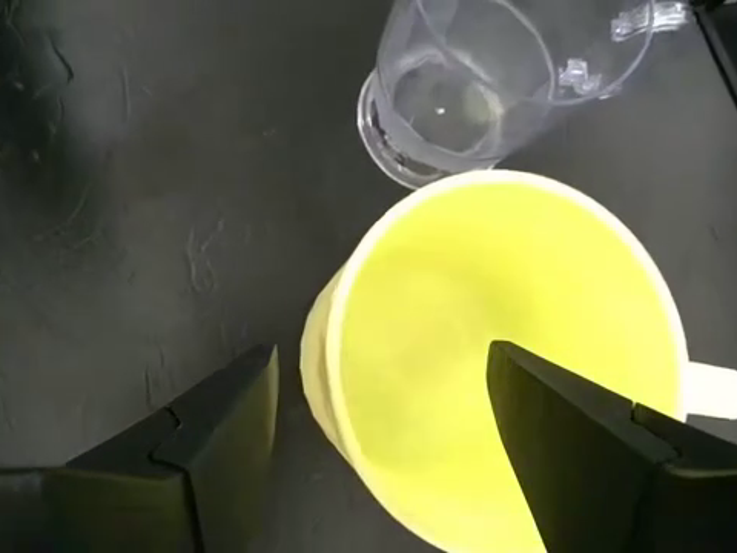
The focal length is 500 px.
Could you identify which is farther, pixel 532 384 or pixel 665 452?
pixel 532 384

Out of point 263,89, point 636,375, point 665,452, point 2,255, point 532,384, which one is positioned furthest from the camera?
point 263,89

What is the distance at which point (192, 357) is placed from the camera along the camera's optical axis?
0.186m

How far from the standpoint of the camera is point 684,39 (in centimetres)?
26.8

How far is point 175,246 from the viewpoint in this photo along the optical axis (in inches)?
7.54

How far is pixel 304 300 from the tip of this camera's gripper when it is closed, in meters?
0.095

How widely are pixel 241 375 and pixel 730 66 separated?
0.307 metres

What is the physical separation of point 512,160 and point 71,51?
0.194 metres

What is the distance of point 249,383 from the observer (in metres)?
0.082

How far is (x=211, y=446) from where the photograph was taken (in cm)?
6.4

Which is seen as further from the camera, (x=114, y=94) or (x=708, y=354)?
(x=708, y=354)

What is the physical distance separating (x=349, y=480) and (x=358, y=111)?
154mm

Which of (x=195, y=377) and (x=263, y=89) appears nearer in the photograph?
(x=195, y=377)

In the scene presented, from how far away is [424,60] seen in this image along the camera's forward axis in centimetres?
22.5

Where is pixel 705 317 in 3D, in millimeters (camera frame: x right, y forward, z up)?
(159, 242, -19)

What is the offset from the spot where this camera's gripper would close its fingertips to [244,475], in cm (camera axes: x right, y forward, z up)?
(-2.4, -3.0, -1.3)

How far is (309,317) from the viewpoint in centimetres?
19.7

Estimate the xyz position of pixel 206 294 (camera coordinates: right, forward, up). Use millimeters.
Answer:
(-64, 191, -7)

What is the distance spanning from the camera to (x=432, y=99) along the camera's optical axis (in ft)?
0.723

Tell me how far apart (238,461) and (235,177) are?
148 mm

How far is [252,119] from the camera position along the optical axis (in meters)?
0.208

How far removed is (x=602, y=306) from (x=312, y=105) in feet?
0.477

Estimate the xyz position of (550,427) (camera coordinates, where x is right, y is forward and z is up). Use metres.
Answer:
(0.029, 0.082, -0.025)

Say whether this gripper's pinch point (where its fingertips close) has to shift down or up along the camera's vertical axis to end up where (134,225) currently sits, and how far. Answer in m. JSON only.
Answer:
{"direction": "up", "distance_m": 0.040}

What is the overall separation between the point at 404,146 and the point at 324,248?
5.3 centimetres

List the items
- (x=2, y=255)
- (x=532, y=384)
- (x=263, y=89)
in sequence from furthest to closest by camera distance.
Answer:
(x=263, y=89) → (x=2, y=255) → (x=532, y=384)

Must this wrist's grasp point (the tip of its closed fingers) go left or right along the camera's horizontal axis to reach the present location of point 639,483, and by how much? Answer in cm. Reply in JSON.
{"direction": "right", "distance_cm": 2.9}
